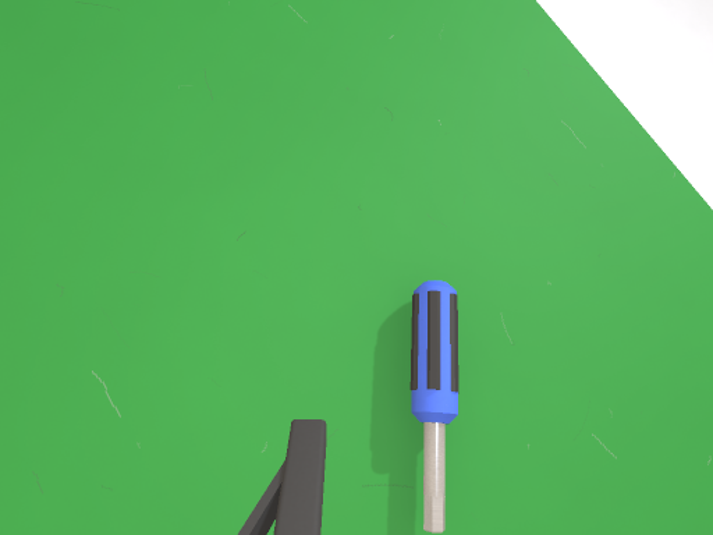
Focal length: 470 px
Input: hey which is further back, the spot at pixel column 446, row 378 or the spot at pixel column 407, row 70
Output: Probably the spot at pixel column 407, row 70.
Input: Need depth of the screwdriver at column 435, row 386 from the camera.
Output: About 15.1 cm.
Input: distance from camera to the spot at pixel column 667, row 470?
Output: Its depth is about 17.4 cm.
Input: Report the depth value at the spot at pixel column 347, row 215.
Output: I'd estimate 18.4 cm.
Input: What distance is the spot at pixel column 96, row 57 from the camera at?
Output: Somewhere near 18.7 cm.
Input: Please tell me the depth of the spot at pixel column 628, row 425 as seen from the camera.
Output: Estimated at 17.7 cm.
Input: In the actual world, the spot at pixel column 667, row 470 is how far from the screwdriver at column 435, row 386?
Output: It's about 10.0 cm.
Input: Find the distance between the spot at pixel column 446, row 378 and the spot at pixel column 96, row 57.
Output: It's about 18.2 cm.
